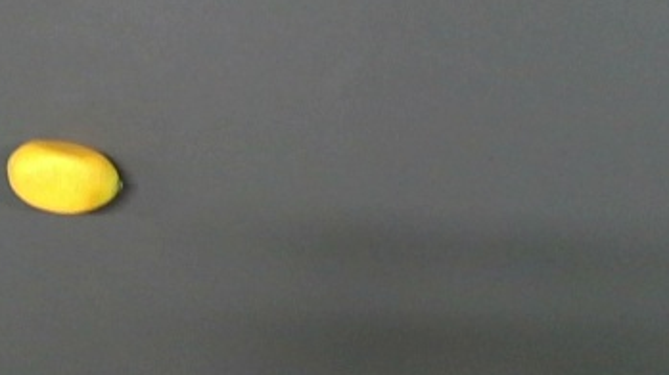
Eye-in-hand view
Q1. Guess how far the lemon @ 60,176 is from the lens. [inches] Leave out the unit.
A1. 22.2

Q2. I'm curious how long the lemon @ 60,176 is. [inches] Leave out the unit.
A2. 3.3

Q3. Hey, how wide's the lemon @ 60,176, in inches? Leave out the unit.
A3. 2.2

